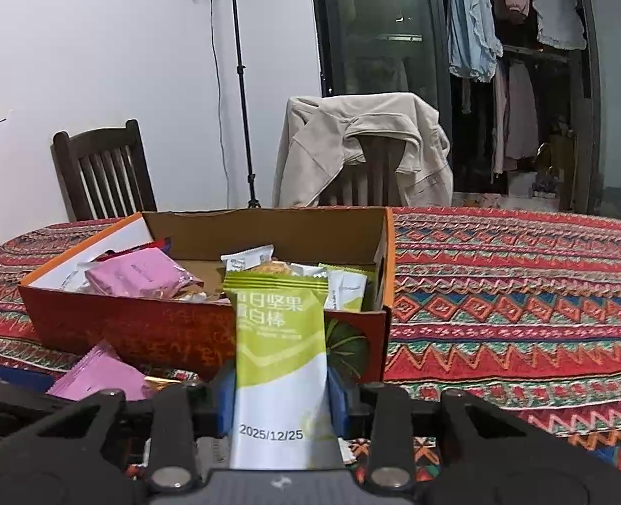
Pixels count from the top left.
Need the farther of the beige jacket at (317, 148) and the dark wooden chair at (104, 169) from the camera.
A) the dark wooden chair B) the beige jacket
B
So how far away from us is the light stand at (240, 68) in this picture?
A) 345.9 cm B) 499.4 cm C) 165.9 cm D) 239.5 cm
C
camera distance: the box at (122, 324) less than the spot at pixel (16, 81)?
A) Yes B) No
A
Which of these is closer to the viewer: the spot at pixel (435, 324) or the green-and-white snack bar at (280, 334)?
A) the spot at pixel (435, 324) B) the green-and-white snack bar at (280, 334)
B
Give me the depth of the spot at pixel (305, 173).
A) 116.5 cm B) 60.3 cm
A
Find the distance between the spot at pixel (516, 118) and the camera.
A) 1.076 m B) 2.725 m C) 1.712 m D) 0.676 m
B
